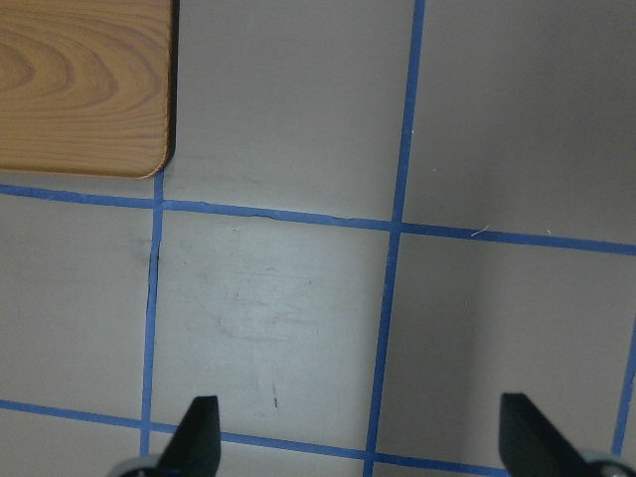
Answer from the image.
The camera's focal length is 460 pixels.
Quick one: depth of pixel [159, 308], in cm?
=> Looks like 48 cm.
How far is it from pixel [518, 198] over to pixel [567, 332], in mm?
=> Around 140 mm, point to point.
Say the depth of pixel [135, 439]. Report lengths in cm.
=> Its depth is about 49 cm.
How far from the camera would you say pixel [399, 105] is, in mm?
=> 438 mm, roughly.
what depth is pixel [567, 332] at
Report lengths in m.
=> Somewhere near 0.45 m.
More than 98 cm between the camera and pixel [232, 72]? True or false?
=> False.
